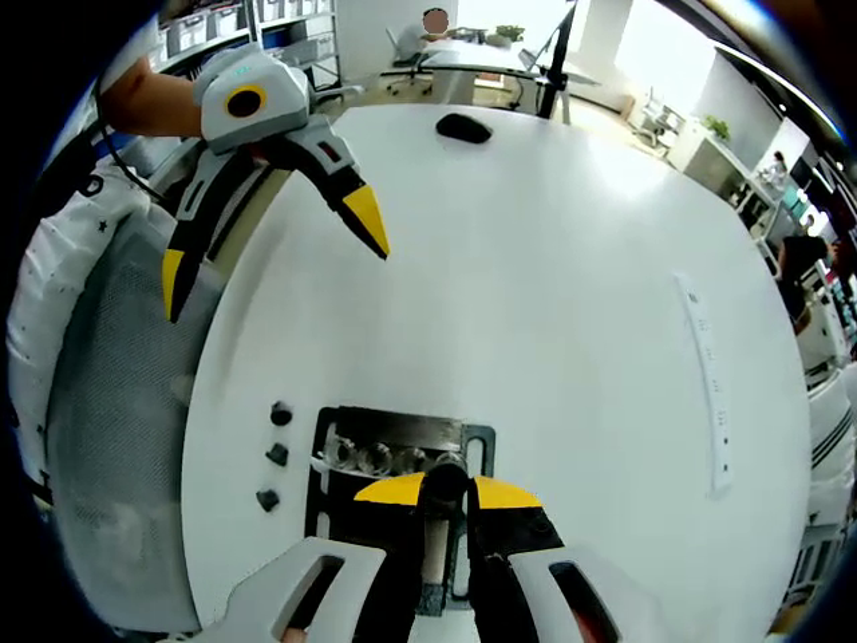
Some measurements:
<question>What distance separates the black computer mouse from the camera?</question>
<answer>37.7 cm.</answer>
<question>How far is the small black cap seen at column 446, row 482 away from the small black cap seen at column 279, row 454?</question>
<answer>14.7 cm.</answer>
